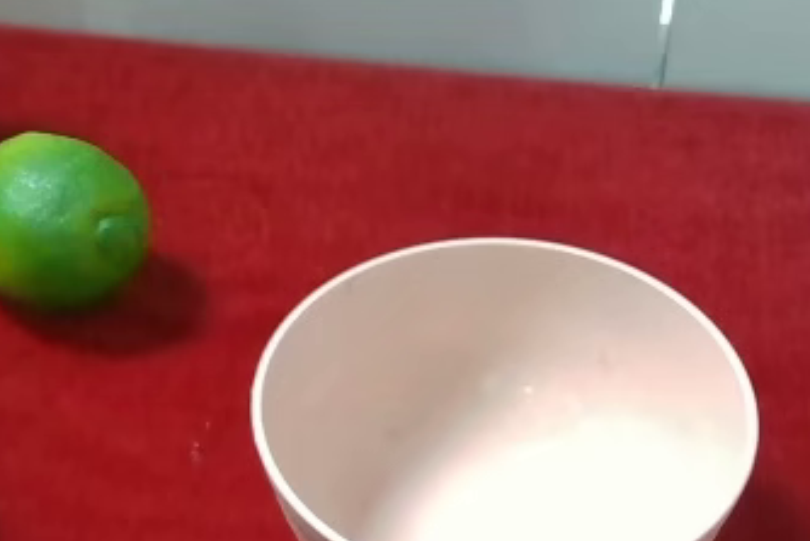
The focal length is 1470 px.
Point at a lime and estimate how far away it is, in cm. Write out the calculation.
Pixel: (52, 219)
Opposite edges: (32, 305), (65, 138)
Size in the image = √((65 − 32)² + (305 − 138)²) = 170 px
True size ≈ 6.2 cm
Distance = focal length × true size ÷ size in the image = 1470 × 6.2 ÷ 170 = 53.6 cm
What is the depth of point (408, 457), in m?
0.498
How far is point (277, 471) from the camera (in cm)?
41.5
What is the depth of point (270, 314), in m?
0.569
